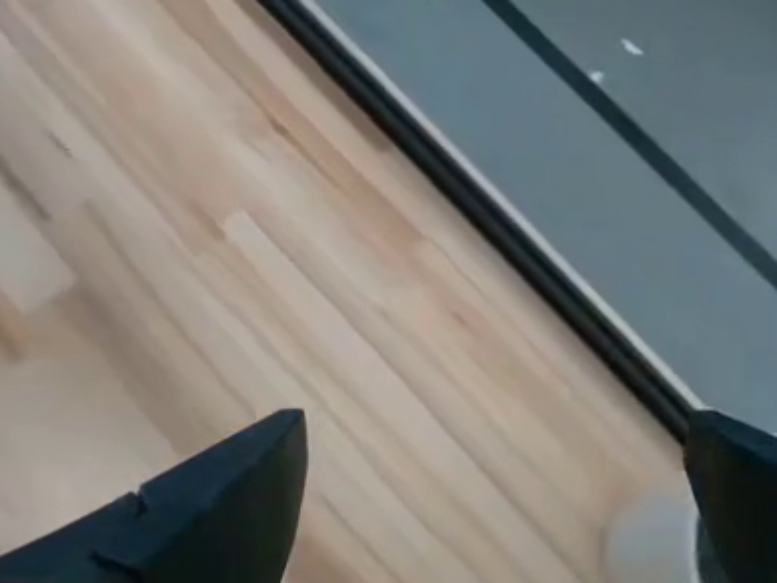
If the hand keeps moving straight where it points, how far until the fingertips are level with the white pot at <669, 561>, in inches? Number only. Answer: 7
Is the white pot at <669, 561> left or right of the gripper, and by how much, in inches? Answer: 4 right
